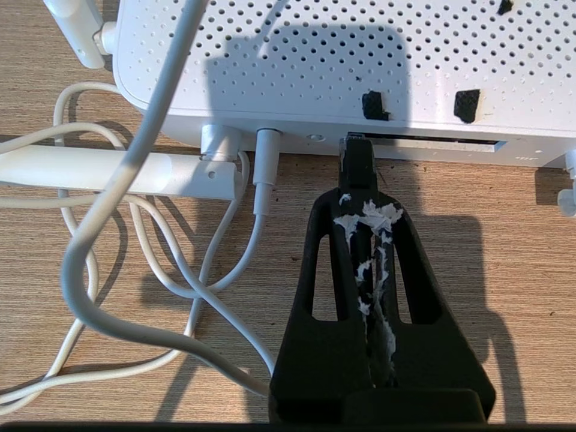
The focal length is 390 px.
### What is the distance between the camera and the router located at (x=407, y=66)?
I'd estimate 0.126 meters.

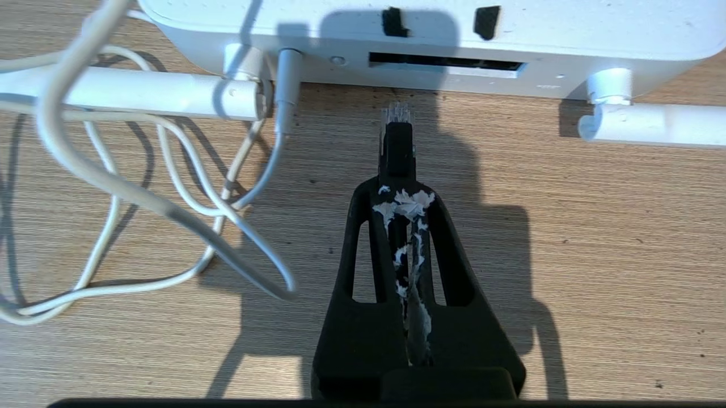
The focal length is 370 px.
### What is the distance between the camera and the point at (x=325, y=369)?
I'd estimate 0.070 meters.

